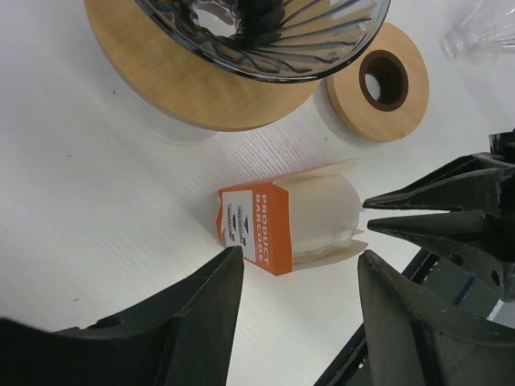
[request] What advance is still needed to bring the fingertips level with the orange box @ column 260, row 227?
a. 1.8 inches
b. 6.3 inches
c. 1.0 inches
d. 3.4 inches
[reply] a
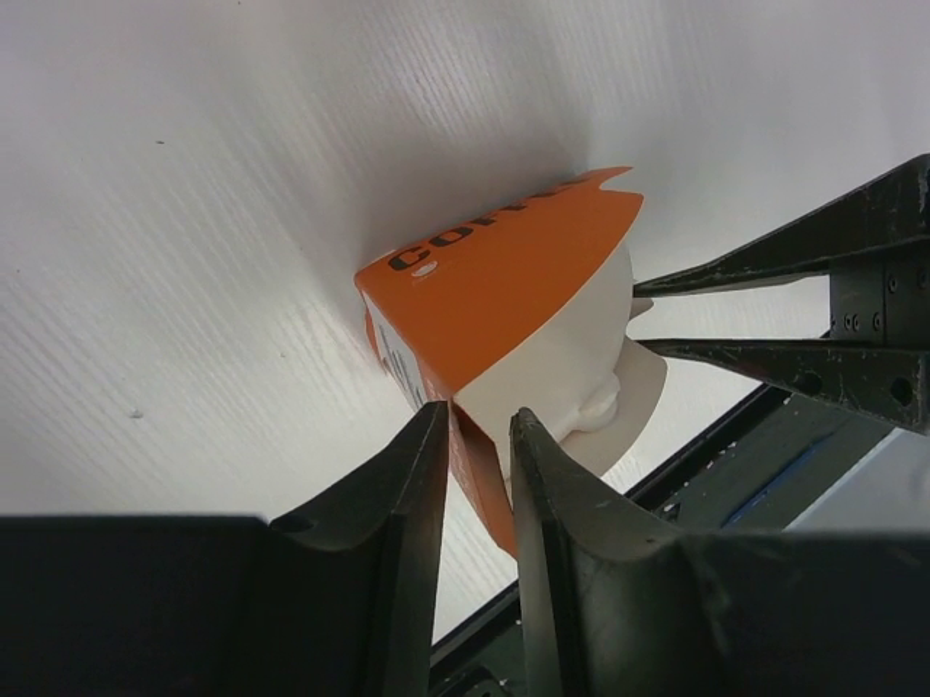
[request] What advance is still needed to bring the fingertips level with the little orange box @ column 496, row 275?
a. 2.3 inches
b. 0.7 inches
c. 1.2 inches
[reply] a
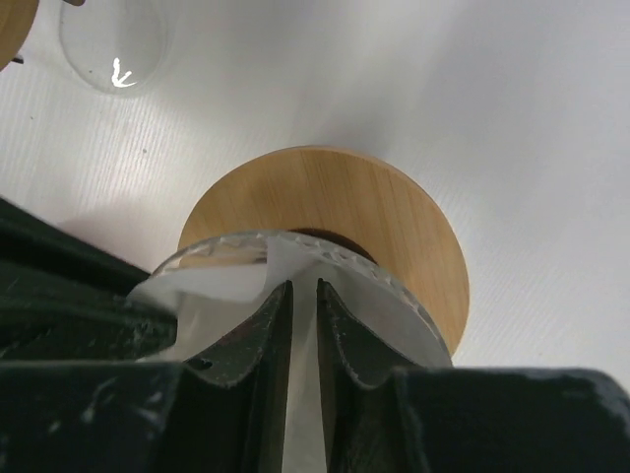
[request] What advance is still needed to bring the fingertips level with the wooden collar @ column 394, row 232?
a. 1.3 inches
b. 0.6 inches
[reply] b
